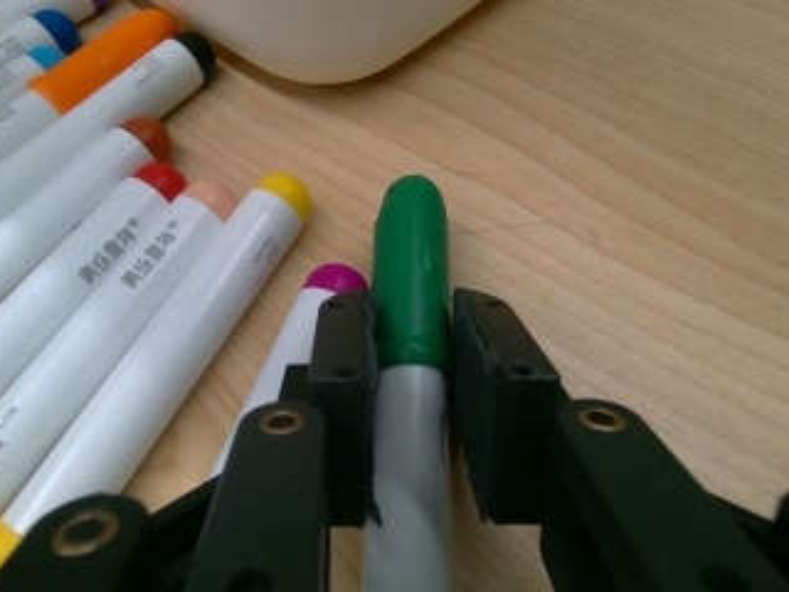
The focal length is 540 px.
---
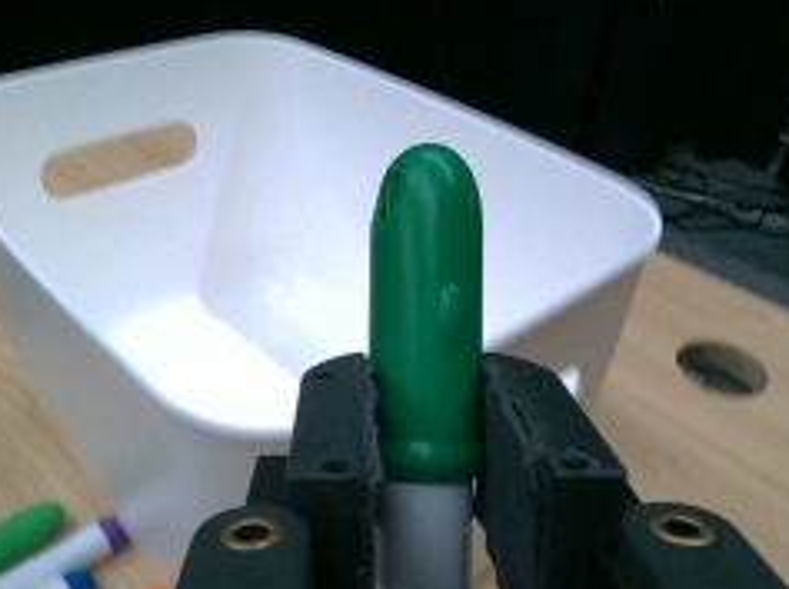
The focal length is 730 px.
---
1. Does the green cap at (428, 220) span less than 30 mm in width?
Yes
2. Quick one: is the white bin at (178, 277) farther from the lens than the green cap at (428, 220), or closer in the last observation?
farther
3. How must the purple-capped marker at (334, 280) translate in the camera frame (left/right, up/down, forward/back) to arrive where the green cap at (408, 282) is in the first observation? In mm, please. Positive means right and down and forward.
[14, 1, -16]
